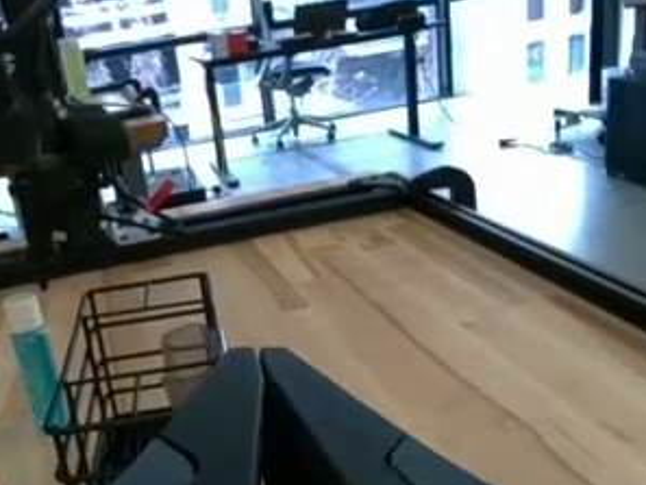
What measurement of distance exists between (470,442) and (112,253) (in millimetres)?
450

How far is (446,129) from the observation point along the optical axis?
4456 millimetres

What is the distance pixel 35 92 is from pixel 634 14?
4.003 m

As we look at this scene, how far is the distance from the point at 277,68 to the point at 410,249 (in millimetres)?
3752

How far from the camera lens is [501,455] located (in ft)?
1.286

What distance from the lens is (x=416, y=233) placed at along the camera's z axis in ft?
2.398

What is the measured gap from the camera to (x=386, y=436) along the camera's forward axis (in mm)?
77

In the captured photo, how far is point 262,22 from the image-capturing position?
4211 mm

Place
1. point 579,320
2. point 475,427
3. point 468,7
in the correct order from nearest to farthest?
1. point 475,427
2. point 579,320
3. point 468,7

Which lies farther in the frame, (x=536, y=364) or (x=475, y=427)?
(x=536, y=364)

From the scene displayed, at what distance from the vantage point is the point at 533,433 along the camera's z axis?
0.409 metres

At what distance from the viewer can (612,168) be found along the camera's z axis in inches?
138.43

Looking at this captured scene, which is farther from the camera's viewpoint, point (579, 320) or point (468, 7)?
point (468, 7)

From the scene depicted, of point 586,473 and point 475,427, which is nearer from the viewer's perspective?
point 586,473

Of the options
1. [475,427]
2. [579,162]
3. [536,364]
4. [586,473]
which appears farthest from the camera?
[579,162]

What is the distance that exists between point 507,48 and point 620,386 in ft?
15.633

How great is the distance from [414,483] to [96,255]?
0.690 meters

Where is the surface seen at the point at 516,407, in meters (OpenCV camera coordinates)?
(0.110, 0.097, 0.435)

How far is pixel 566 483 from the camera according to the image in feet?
1.214

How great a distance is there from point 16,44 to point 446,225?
490 millimetres

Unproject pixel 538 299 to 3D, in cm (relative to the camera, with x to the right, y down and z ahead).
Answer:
(15.9, 4.3, 56.8)

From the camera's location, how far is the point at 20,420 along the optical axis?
1.473 ft

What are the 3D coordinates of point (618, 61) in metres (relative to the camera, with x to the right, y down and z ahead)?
(1.543, -0.958, 4.101)
